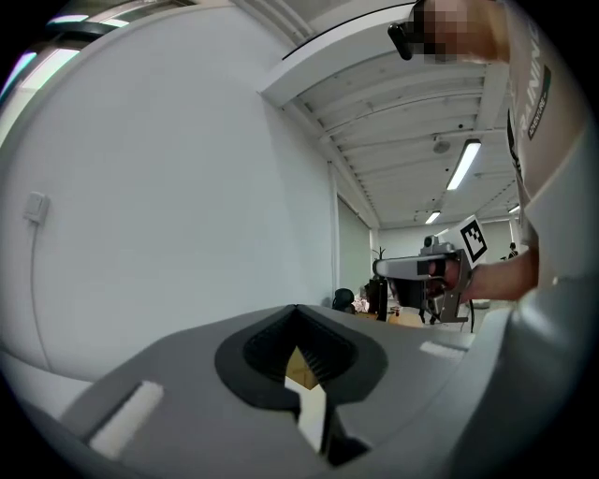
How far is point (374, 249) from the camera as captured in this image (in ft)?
14.594

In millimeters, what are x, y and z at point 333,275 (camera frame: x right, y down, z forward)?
(376, 401, 1458)

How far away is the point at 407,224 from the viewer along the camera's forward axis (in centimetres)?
438.4

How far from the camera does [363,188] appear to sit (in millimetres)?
2646

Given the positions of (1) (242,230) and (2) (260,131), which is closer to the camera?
(1) (242,230)

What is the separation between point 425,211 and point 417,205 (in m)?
0.720

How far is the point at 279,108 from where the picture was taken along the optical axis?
93.7cm

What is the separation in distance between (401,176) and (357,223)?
1.443 metres

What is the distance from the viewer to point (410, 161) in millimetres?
1665

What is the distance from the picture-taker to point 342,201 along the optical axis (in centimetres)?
246.1

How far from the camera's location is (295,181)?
1.038 meters

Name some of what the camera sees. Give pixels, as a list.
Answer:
- sheet [311,416]

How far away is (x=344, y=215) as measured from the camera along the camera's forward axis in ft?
8.331

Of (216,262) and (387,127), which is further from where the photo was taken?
(387,127)

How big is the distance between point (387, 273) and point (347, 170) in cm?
208.9

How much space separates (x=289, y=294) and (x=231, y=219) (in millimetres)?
584

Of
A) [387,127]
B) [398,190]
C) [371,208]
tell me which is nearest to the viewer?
[387,127]

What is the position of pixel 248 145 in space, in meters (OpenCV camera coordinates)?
(-0.285, -0.531, 0.699)
